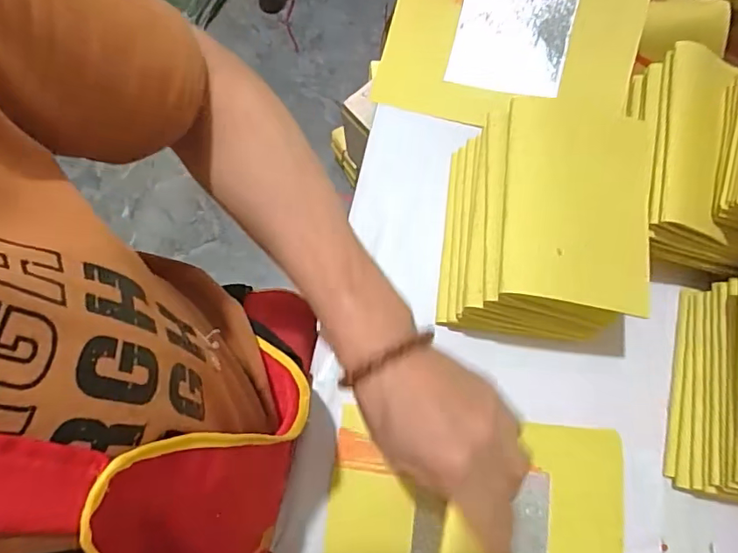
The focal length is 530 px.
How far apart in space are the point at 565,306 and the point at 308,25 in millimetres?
1519

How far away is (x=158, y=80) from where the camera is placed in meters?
0.24

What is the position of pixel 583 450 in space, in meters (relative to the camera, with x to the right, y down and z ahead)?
(0.169, 0.137, 0.415)

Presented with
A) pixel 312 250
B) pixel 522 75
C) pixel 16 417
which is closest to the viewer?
pixel 16 417

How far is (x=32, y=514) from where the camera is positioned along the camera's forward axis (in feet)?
0.50

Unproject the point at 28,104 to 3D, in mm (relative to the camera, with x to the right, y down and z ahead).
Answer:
(-123, -62, 189)

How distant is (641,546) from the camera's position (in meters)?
0.42

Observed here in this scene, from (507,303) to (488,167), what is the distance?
0.385ft

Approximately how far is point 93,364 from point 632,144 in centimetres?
41.0

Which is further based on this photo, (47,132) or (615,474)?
(615,474)

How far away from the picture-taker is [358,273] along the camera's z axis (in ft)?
0.96

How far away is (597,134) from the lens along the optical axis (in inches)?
16.58

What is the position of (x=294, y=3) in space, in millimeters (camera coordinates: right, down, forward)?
(-233, -855, 1648)

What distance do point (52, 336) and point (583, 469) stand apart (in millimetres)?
383

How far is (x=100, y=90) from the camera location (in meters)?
0.21

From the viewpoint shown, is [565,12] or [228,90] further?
[565,12]

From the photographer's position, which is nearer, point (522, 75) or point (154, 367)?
point (154, 367)

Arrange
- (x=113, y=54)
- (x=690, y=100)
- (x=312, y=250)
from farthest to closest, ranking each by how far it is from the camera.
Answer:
(x=690, y=100), (x=312, y=250), (x=113, y=54)

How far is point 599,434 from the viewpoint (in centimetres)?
42.2

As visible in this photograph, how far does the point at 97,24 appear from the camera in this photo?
0.21 m

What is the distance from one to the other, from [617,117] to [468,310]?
7.75 inches

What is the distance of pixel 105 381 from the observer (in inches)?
6.79

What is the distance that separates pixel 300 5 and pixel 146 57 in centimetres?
161.0
